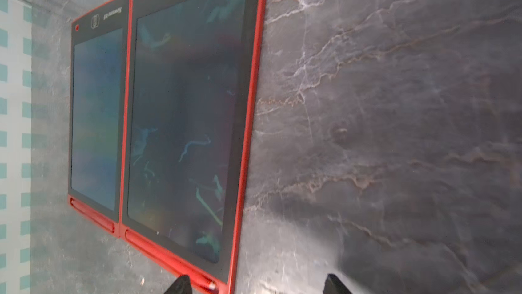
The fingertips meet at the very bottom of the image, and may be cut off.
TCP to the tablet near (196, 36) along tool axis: 11.1 centimetres
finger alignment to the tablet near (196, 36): left 4.6 centimetres, then up 10.4 centimetres
